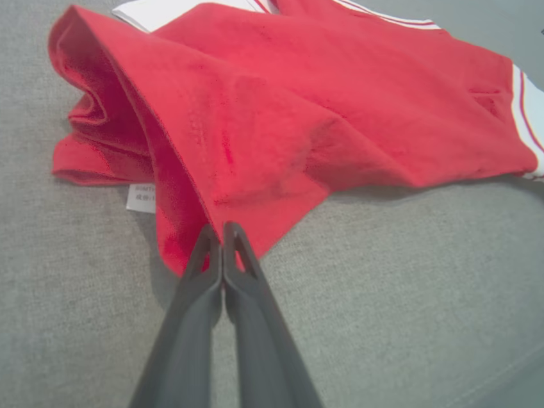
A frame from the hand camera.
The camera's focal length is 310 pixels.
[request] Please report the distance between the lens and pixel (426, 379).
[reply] 17.0 cm.
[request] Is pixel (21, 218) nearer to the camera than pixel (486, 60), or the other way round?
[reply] Pixel (21, 218).
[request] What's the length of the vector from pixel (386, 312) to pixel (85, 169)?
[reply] 16.6 cm.
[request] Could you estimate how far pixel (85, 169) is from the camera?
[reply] 13.3 cm.
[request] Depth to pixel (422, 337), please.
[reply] 17.8 cm.
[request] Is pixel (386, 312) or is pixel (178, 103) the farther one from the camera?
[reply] Pixel (386, 312).
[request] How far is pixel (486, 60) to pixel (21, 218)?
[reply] 38.3 cm.
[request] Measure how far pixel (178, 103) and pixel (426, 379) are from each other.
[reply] 18.1 cm.
